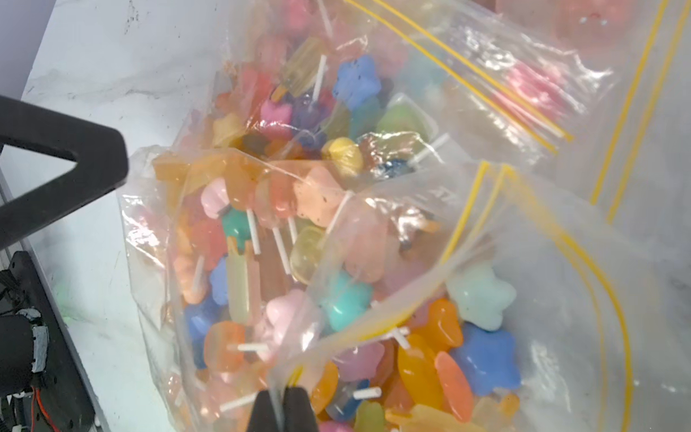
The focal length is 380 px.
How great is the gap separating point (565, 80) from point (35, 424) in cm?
41.3

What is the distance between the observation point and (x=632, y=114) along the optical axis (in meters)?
0.144

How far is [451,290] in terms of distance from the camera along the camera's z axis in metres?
0.149

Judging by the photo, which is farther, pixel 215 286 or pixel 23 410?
pixel 23 410

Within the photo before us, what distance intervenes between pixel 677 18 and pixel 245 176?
0.160m

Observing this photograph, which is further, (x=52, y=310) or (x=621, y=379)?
(x=52, y=310)

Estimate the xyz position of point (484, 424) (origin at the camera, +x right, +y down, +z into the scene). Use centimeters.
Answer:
(4.7, 6.8, 14.9)

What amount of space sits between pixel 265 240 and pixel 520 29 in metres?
0.124

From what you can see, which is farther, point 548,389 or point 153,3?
point 153,3

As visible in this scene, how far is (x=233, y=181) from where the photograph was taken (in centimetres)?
16.9

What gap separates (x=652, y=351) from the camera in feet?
0.452

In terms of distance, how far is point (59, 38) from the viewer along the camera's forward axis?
35.9 cm

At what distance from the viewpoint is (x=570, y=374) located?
0.147 meters

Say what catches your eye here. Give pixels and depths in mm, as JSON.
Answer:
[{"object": "candies", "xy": [418, 350], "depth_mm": 144}]

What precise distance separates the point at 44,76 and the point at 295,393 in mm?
466

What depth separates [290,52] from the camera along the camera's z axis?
19.5 cm

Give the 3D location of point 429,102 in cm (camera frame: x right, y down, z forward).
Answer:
(3.4, -4.5, 16.7)

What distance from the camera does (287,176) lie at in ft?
0.535
